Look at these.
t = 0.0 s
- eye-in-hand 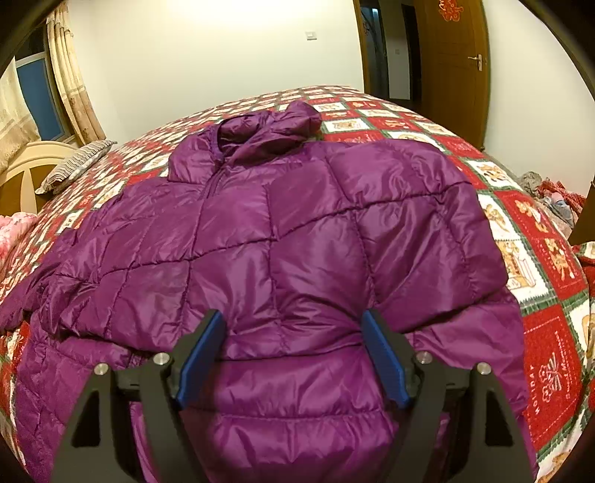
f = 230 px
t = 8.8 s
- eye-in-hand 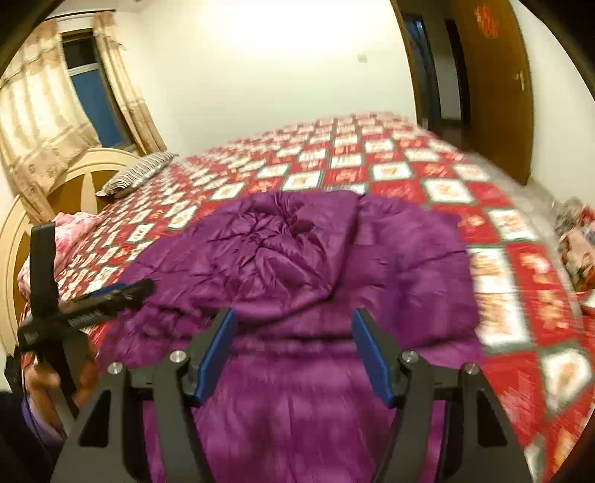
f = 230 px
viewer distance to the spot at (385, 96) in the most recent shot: 155.0 centimeters
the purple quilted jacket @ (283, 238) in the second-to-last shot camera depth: 13.4 centimeters
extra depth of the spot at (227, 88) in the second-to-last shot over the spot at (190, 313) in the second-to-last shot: 139.2 centimeters
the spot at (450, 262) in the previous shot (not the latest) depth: 10.4 centimeters
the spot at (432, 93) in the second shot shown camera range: 220.5 centimeters
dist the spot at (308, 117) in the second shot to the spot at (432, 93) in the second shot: 221.1 centimeters
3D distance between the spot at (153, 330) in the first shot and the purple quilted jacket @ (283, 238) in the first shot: 9.6 centimeters
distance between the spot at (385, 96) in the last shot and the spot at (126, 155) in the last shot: 225.8 centimeters
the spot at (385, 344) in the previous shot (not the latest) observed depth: 7.6 centimeters
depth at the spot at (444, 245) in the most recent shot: 20.6 centimeters
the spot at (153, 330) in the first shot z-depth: 11.1 centimeters
